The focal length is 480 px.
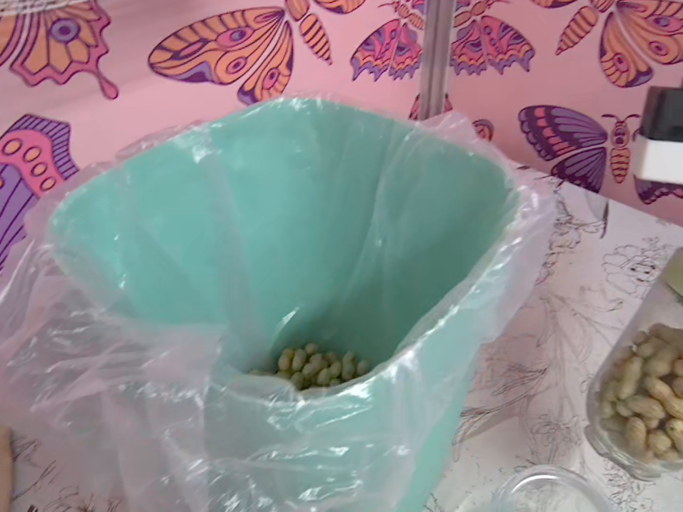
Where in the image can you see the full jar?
(634, 323)

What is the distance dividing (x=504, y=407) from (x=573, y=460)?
0.077m

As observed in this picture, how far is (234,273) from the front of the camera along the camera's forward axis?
1.232 ft

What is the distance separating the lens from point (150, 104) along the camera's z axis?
54.9cm

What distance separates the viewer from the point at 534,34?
0.729 metres

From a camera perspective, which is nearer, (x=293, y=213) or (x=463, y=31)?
(x=293, y=213)

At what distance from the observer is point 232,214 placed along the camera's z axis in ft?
1.168

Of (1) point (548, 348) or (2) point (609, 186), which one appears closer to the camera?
(1) point (548, 348)

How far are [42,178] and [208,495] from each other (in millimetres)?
438

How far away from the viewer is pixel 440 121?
316 millimetres

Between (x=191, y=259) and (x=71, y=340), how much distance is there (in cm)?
16.1

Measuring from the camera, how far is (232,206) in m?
0.354

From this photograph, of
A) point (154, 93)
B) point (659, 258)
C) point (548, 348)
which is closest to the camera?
point (548, 348)

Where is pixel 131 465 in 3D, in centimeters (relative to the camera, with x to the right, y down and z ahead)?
(-6.9, 6.6, 16.3)

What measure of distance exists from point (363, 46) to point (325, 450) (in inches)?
26.61

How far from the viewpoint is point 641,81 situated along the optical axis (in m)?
0.649

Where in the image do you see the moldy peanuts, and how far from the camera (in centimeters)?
(657,397), 28.6 centimeters

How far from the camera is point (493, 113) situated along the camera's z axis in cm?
83.8

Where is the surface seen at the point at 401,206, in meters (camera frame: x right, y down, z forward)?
(0.044, -0.033, 0.350)
